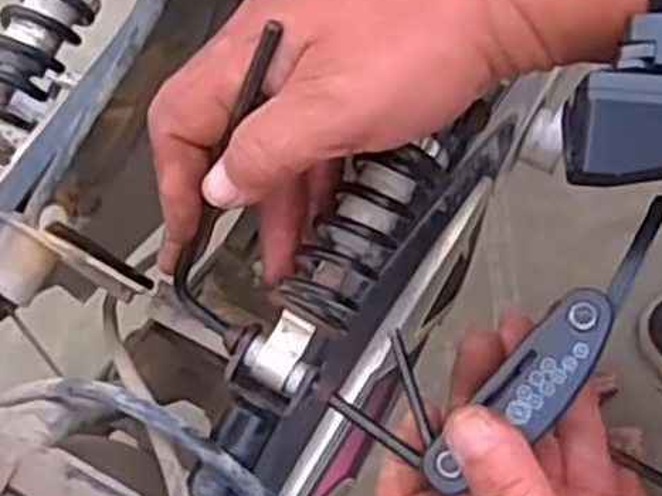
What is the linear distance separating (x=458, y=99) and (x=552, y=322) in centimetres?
8.3

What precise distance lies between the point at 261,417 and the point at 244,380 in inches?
0.64

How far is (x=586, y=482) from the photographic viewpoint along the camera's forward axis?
34.9 cm

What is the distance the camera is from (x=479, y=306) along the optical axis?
0.826 m

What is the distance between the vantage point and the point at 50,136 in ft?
1.489

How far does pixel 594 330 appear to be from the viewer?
1.048 feet

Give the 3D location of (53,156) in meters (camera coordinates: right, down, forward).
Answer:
(-0.132, -0.042, 0.449)

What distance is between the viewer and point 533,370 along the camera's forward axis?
1.049ft

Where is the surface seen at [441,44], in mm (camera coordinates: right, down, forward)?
(34, -61, 293)

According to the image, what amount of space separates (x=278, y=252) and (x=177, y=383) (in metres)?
0.202

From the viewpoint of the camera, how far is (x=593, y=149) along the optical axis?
279 mm

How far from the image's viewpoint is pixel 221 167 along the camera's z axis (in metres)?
0.320

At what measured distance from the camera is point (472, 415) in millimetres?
304

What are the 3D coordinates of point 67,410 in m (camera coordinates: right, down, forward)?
(-0.113, 0.070, 0.396)

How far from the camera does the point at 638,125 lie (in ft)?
0.908

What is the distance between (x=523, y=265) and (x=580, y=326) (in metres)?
0.511

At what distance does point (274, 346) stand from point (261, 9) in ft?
0.408
